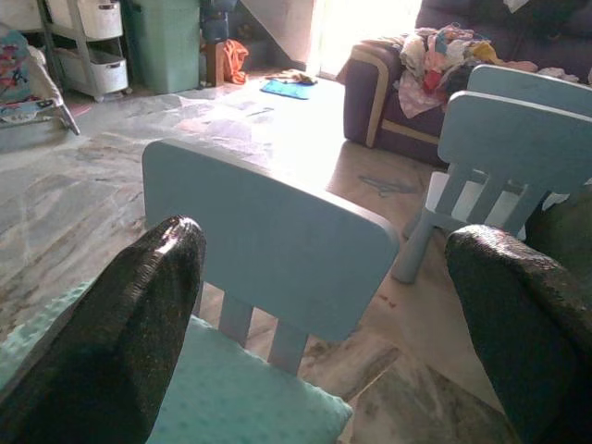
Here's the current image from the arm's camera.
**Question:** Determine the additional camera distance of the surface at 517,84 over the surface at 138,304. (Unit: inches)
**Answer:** 43.2 inches.

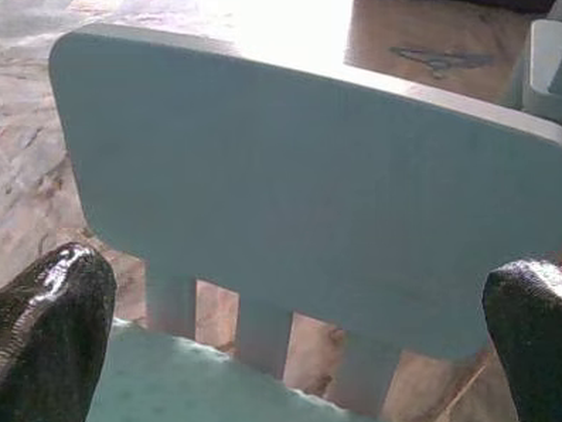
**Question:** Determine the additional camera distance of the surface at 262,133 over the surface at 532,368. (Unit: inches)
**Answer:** 11.7 inches.

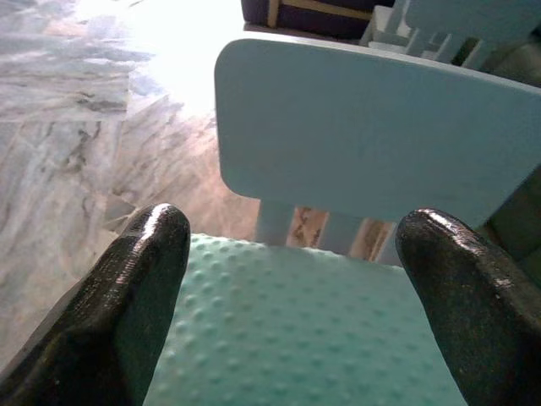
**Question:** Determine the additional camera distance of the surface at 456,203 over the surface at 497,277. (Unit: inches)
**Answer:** 14.0 inches.

